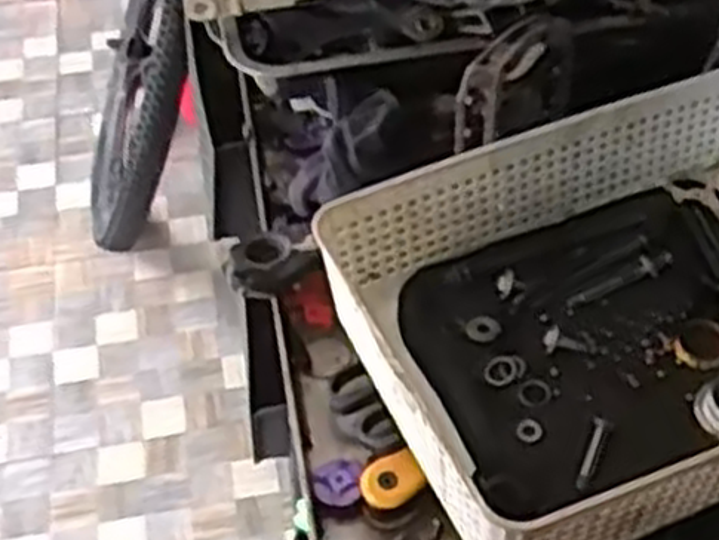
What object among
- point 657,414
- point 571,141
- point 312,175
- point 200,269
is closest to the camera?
point 657,414

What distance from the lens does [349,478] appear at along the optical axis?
66.4 cm

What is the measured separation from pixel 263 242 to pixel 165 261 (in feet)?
3.97

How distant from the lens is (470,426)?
63.9cm

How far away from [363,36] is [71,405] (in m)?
1.11

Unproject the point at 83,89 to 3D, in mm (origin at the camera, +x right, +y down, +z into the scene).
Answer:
(-541, -355, 2245)

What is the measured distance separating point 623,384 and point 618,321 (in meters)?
0.05

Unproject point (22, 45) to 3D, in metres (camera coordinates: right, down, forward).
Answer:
(-0.675, -0.452, 2.308)

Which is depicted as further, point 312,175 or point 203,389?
point 203,389

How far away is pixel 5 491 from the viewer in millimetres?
1650

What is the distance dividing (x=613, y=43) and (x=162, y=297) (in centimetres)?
120.8

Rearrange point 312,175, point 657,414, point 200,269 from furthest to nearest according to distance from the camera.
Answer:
point 200,269
point 312,175
point 657,414

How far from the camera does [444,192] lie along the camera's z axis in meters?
0.69

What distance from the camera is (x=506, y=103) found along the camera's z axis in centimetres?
70.2

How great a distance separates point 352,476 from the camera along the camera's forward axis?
0.66m

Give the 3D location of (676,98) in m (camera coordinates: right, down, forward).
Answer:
(0.208, -0.112, 0.712)

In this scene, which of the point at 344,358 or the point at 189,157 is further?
the point at 189,157

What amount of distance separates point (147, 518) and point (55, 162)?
0.79 m

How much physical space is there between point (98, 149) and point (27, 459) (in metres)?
0.63

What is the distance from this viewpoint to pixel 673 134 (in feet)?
2.40

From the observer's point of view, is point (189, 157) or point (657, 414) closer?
point (657, 414)

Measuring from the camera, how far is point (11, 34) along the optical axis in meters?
2.31

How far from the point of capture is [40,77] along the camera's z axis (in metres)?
2.26
